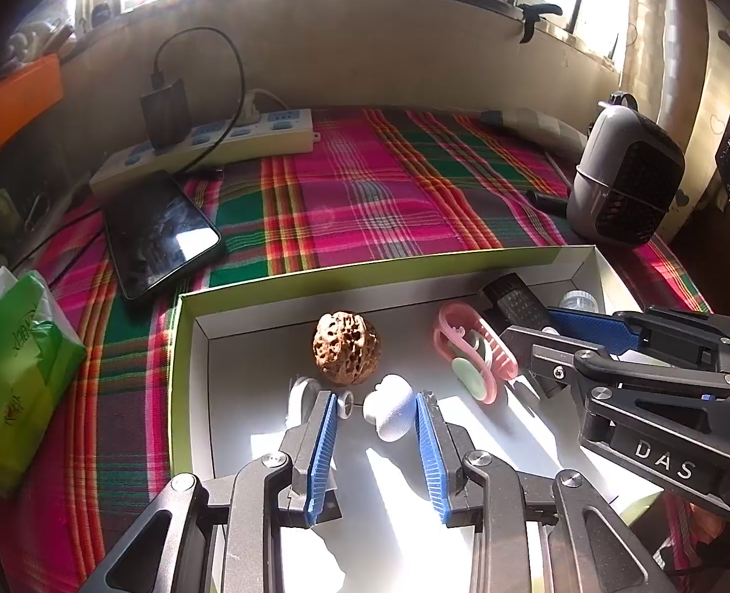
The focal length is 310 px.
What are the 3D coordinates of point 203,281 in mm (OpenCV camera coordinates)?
(-96, -10, 165)

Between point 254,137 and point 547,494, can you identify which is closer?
point 547,494

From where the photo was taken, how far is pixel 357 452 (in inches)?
4.50

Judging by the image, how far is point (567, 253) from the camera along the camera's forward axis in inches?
6.34

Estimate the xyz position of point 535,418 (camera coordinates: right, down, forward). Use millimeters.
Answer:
(84, 59, 126)

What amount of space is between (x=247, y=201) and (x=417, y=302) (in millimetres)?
150

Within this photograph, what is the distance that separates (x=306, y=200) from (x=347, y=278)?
0.109 meters

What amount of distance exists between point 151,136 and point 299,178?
18.0 centimetres

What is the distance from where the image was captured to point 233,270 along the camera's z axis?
0.562ft

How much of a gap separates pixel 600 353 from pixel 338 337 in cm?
10.3

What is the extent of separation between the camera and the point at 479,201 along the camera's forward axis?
240 millimetres

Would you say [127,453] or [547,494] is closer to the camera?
[547,494]

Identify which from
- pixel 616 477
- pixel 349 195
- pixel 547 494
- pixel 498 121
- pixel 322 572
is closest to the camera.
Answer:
pixel 547 494

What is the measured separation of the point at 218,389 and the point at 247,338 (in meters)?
0.029

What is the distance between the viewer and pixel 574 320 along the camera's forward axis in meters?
0.130

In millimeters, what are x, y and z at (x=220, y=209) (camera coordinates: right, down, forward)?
(-110, -68, 210)

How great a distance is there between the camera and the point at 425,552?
88mm

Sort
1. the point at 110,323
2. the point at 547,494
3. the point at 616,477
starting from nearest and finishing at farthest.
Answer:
the point at 547,494, the point at 616,477, the point at 110,323

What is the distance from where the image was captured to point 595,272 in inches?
6.49

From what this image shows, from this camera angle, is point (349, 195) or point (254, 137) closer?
point (349, 195)

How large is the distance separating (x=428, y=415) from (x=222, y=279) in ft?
0.445

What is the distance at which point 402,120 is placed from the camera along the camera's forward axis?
0.359 m

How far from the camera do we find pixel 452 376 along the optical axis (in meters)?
0.138
